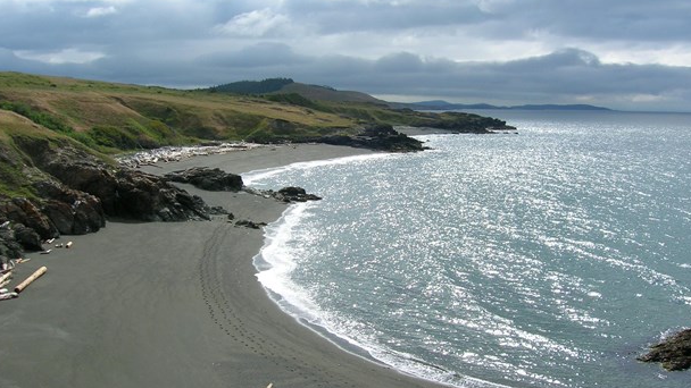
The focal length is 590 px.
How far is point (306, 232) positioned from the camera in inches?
1807

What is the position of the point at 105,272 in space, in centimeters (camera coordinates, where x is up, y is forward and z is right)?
(-406, 3036, -1236)

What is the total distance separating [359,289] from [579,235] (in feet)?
77.3

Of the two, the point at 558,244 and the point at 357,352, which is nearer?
the point at 357,352

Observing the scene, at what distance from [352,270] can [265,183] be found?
3770 centimetres

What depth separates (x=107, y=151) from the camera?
7859cm

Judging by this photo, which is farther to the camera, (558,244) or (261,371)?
(558,244)

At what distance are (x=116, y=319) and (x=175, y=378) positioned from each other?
6.08 m

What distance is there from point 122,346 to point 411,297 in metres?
14.4

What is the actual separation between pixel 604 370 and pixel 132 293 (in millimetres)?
20743

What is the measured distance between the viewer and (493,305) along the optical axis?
29405 mm

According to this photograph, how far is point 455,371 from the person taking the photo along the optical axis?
22074 mm

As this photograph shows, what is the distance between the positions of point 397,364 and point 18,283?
17683mm

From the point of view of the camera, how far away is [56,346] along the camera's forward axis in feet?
70.0

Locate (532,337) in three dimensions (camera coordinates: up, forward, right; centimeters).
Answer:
(-621, 2568, 808)

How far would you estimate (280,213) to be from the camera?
172 ft

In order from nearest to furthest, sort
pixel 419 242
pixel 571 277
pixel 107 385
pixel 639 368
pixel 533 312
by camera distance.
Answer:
1. pixel 107 385
2. pixel 639 368
3. pixel 533 312
4. pixel 571 277
5. pixel 419 242

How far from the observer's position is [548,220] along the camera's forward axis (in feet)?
174

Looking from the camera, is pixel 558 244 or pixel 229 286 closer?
pixel 229 286

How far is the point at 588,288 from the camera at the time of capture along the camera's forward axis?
32901mm

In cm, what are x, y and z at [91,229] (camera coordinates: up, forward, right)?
(-229, 3781, -1627)

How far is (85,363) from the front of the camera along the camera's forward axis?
66.7ft

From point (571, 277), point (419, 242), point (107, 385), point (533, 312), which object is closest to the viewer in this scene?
point (107, 385)
